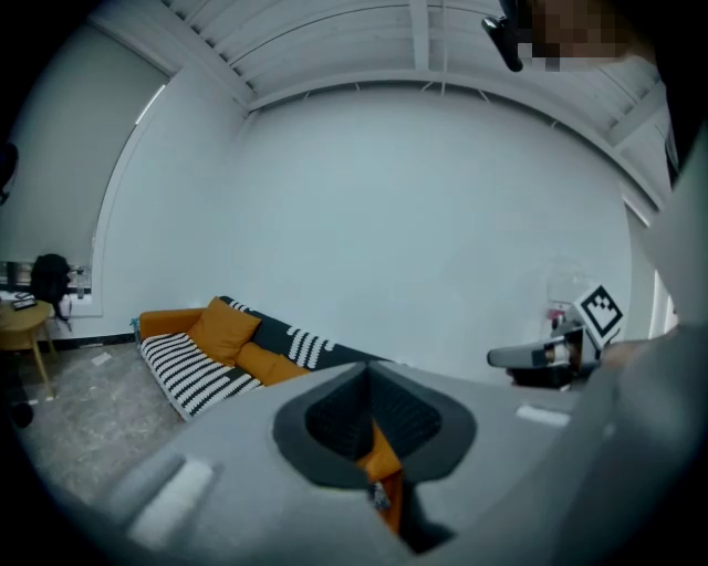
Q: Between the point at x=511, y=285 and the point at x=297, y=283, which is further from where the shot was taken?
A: The point at x=297, y=283.
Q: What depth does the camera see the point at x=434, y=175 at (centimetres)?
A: ~85.9 centimetres.
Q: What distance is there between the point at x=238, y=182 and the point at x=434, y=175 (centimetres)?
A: ~164.9 centimetres.
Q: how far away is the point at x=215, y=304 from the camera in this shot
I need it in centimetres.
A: ~101.1 centimetres.
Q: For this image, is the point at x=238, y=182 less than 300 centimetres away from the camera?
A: Yes.
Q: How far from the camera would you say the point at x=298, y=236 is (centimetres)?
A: ~103.4 centimetres.
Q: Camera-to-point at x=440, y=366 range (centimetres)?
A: ~78.4 centimetres.
